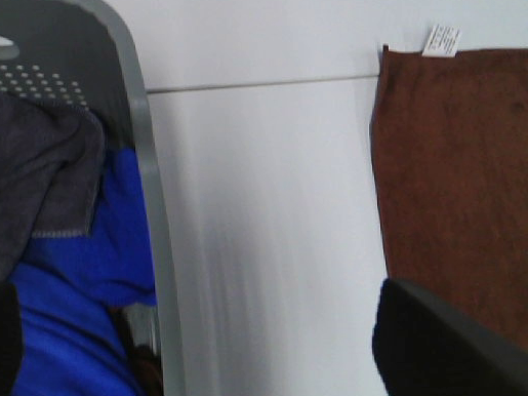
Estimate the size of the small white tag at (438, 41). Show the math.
Real span ≈ 2.7 cm
Edges: (428, 39), (457, 46)
Apparent span = √((457 − 428)² + (46 − 39)²) = 30 px
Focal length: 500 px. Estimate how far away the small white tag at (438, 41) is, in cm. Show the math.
Depth = focal length × real span / apparent span = 500 × 2.7 / 30 = 45.0 cm
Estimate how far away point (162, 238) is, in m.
0.267
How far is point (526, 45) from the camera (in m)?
0.479
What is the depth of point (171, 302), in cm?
26.8
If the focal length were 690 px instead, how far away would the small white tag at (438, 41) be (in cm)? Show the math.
Depth = focal length × real span / apparent span = 690 × 2.7 / 30 = 62.1 cm
